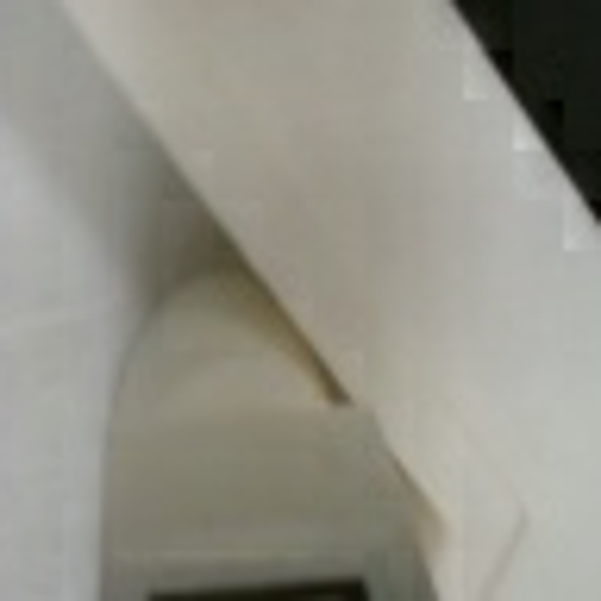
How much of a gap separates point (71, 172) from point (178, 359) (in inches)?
1.32

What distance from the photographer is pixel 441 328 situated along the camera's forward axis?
0.396 ft

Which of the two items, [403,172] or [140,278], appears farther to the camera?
[140,278]

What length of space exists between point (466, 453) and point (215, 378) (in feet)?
0.112

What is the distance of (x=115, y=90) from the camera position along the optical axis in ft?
0.447

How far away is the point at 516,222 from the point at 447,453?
0.018 m

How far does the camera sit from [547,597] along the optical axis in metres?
0.128

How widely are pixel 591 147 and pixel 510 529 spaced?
4.1 cm

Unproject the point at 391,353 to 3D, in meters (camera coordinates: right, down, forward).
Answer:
(0.011, 0.004, 0.120)

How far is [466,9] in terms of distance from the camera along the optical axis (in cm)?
14.4

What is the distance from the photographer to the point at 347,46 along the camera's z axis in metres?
0.114

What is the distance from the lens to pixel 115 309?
14.0cm

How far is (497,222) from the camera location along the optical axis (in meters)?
0.120

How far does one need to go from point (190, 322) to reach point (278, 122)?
1.01 inches

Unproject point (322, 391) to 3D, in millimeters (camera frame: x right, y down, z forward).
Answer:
(3, 6, 122)

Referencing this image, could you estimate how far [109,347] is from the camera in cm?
14.1

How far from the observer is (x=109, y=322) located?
140mm

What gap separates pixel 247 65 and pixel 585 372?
0.047 metres

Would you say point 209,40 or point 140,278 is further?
point 140,278

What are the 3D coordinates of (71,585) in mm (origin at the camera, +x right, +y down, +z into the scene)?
(-34, 24, 145)
